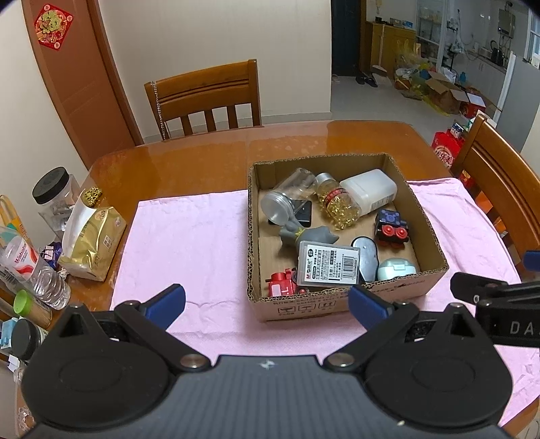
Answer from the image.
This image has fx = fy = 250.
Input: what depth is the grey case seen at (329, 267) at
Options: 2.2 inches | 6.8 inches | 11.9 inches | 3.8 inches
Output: 11.9 inches
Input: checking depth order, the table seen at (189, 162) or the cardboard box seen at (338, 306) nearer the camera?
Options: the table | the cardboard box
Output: the cardboard box
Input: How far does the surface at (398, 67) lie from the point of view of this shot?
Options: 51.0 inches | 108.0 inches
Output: 108.0 inches
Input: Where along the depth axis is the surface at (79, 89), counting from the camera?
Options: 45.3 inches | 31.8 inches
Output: 45.3 inches
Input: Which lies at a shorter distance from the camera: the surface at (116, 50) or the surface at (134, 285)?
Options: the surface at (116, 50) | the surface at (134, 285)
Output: the surface at (134, 285)
